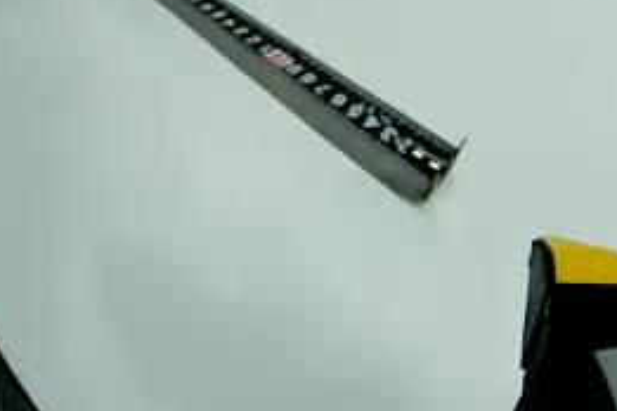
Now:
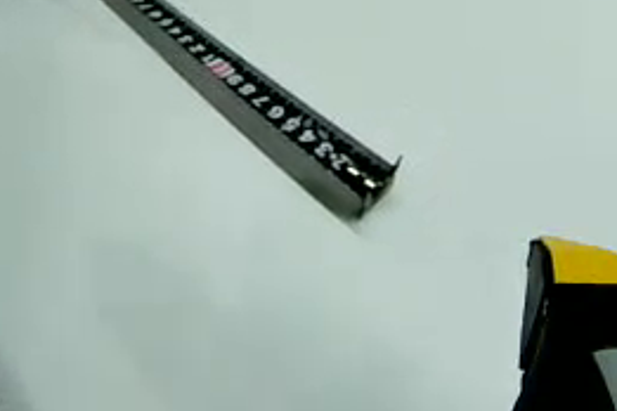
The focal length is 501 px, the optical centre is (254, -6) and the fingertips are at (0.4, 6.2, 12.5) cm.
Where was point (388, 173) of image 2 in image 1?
[451, 156]
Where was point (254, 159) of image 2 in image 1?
[315, 146]
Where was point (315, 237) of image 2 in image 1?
[365, 225]
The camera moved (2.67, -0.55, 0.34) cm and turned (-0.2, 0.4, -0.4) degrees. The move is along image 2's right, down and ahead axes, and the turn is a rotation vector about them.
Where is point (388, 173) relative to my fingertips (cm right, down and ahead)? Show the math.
Same point in image 1: (451, 156)
Lens distortion: too large to triangulate
Depth by eye ~ 19.6 cm
Right of the camera ~ 5.6 cm
Down from the camera ~ 7.5 cm
From the fingertips = (right, down, depth) - fingertips = (5.6, 7.5, 19.6) - (0.4, 6.2, 12.5) = (5.2, 1.3, 7.1) cm
If I closed now, would that point be between the fingertips? no
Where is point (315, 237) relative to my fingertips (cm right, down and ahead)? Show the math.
Same point in image 1: (365, 225)
Lens distortion: too large to triangulate
Depth by eye ~ 18.9 cm
Right of the camera ~ 2.5 cm
Down from the camera ~ 10.0 cm
From the fingertips = (right, down, depth) - fingertips = (2.5, 10.0, 18.9) - (0.4, 6.2, 12.5) = (2.1, 3.8, 6.4) cm
If I closed now, would that point be between the fingertips? no
